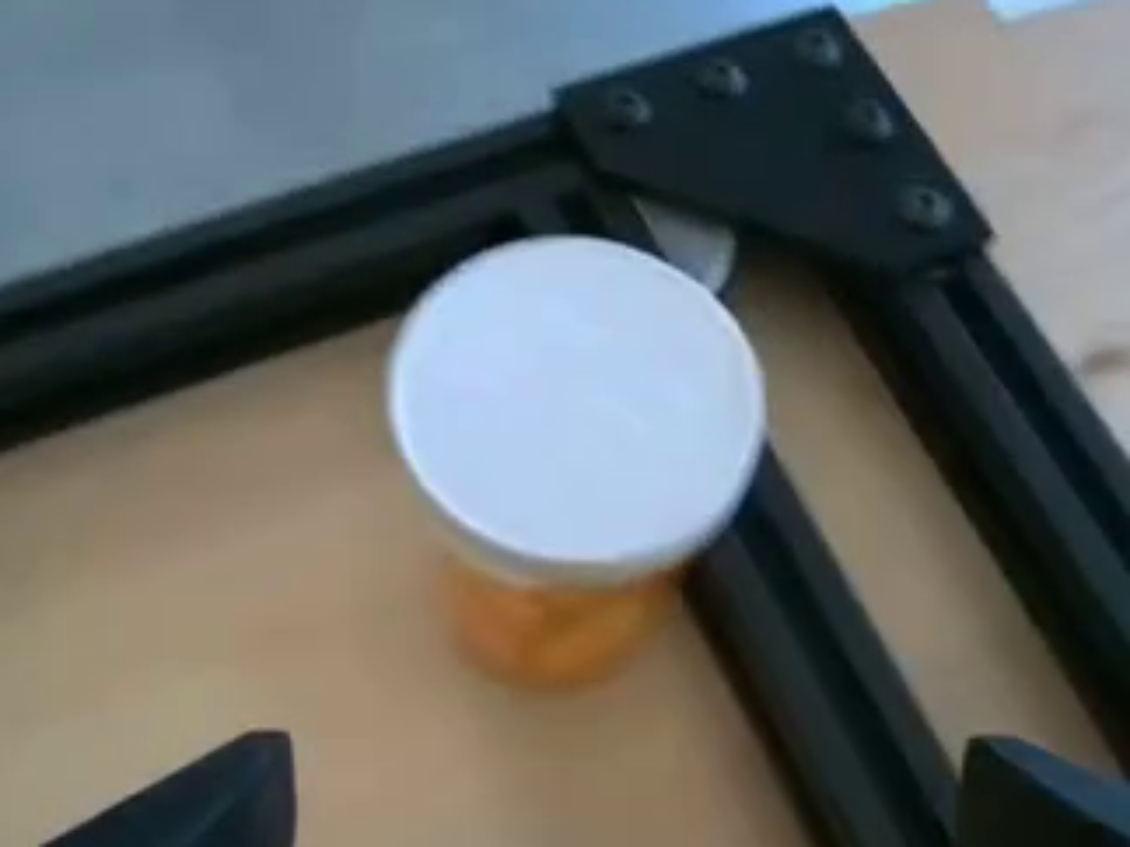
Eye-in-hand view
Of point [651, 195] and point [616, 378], point [651, 195] is lower.
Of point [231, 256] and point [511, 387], point [511, 387] is higher.
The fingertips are 7.6 centimetres off the work surface.
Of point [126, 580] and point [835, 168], point [835, 168] is higher.
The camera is 18.4 centimetres above the work surface.
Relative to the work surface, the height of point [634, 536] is 6.5 centimetres.
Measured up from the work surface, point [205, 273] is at 1.8 centimetres.
